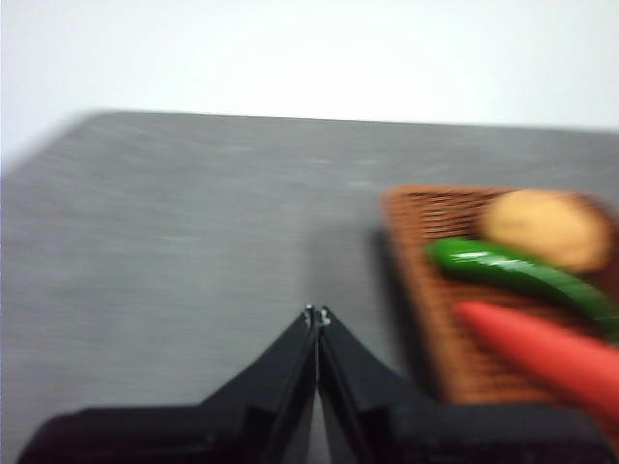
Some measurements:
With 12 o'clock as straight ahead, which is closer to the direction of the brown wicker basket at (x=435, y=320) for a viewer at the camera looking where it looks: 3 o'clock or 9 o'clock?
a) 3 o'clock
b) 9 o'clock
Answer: a) 3 o'clock
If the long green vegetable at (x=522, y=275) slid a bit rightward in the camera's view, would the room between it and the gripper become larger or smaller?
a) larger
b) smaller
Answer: a) larger
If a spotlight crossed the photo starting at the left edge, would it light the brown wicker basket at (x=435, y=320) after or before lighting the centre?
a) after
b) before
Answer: a) after
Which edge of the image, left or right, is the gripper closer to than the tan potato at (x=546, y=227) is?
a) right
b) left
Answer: b) left
